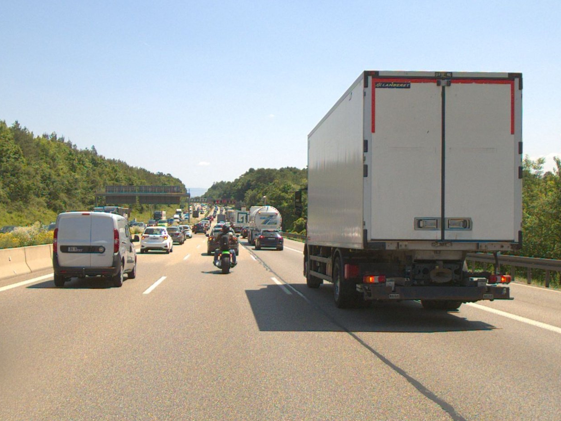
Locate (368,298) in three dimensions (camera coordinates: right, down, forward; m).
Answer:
(1.67, 1.60, 13.89)

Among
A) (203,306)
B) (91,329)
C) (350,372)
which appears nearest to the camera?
(350,372)

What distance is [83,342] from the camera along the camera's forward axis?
376 inches

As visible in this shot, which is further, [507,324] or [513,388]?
[507,324]

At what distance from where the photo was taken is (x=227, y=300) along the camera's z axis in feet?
50.7

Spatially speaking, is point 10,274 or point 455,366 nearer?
point 455,366

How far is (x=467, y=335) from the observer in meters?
10.7

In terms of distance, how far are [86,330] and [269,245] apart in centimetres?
4052

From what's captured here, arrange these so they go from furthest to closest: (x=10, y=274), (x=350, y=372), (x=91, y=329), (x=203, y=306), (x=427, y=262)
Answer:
(x=10, y=274) → (x=203, y=306) → (x=427, y=262) → (x=91, y=329) → (x=350, y=372)

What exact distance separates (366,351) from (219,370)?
2214mm

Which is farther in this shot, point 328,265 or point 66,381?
point 328,265

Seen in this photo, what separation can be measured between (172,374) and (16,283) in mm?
12905

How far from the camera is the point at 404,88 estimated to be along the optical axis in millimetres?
11525

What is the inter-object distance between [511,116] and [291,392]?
6.73 meters

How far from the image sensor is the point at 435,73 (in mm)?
11554

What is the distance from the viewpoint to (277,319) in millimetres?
12332

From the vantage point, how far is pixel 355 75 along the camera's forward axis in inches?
450

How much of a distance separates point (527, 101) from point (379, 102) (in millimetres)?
2332

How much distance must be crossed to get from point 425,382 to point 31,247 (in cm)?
1923

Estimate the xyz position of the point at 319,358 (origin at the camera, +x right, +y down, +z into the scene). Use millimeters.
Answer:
(458, 1668, 8582)

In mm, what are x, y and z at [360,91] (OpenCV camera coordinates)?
(1342, -1919, 12465)

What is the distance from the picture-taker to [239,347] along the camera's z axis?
9370 millimetres

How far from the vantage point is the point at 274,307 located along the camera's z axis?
559 inches
